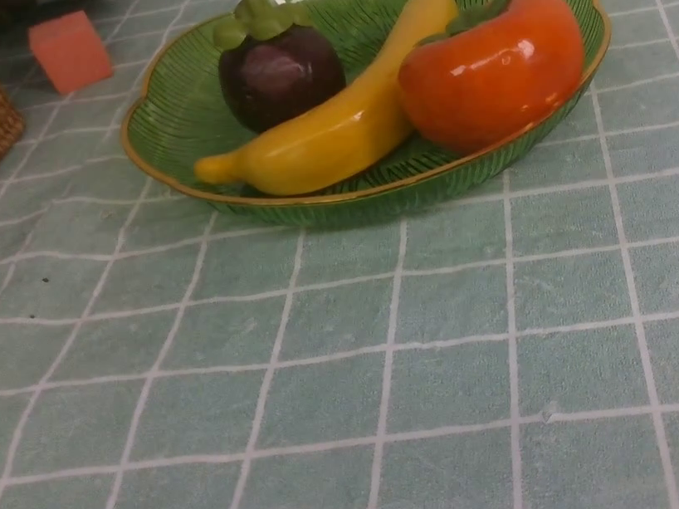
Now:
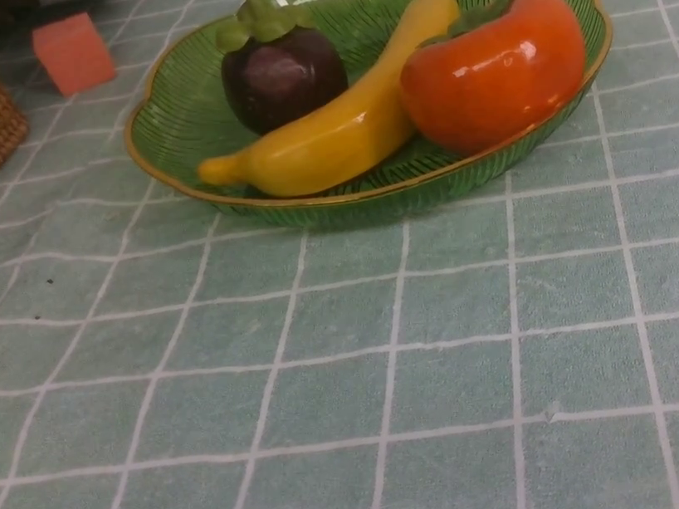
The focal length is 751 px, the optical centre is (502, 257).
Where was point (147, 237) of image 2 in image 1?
[143, 235]
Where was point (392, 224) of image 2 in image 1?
[389, 223]
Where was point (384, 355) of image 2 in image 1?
[381, 355]
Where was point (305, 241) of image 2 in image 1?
[301, 240]
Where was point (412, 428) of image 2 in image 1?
[409, 428]
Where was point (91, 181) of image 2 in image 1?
[87, 179]
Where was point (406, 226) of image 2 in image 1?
[403, 225]
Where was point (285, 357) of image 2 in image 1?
[281, 356]
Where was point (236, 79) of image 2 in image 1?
[234, 77]
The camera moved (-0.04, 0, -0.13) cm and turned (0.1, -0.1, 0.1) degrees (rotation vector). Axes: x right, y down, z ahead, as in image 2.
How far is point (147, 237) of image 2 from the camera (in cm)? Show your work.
Match in image 1: (143, 235)
Lens distortion: small
Without the rotation = (143, 235) rotated by (-0.1, 0.1, -0.1) degrees = (145, 237)
Shift in x = 145 − 147 = -2 px, too small to triangulate
Depth by eye ≈ 37.3 cm
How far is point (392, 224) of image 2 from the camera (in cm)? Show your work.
Match in image 1: (389, 223)
Lens distortion: small
Without the rotation = (389, 223) rotated by (-0.1, 0.1, -0.1) degrees = (390, 225)
Shift in x = 390 − 392 = -2 px, too small to triangulate
Depth by eye ≈ 34.7 cm
